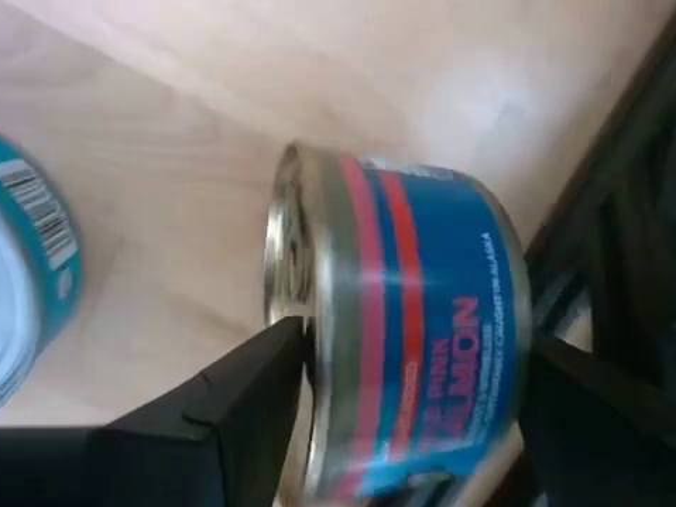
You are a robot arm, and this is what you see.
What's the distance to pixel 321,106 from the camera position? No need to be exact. 143 mm
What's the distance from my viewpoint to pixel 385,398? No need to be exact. 77 mm
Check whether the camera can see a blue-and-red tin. Yes
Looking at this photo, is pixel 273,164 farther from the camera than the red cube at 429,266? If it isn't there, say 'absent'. absent
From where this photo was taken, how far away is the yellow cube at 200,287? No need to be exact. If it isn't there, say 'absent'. absent
